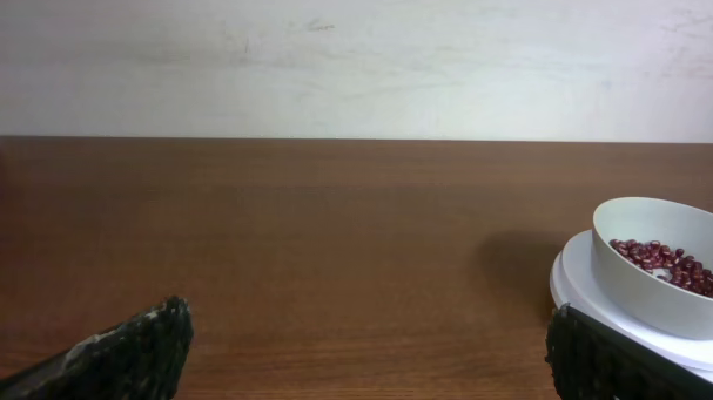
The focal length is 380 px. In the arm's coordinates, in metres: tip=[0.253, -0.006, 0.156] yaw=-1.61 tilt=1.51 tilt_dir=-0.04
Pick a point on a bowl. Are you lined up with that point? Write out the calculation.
Bowl: pixel (690, 316)
Spot straight below the gripper: below the picture
Gap right in the picture ≈ 0.200 m
Gap up in the picture ≈ 0.104 m
Picture right, in the arm's axes = (cos(yaw), sin(yaw)) = (cos(-1.61), sin(-1.61)) = (-0.039, -0.999)
Picture up, in the arm's axes = (-sin(yaw), cos(yaw)) = (0.999, -0.039)
Move = gap right × picture right + gap up × picture up = 0.200 × (-0.039, -0.999) + 0.104 × (0.999, -0.039) = (0.096, -0.204) m
Target = tip + move = (0.253, -0.006) + (0.096, -0.204) = (0.349, -0.210) m
Length of the move = √(0.096² + (-0.204)²) = 0.225 m
Lined up (within 0.02 m)? 0.225 ≥ 0.02, so no
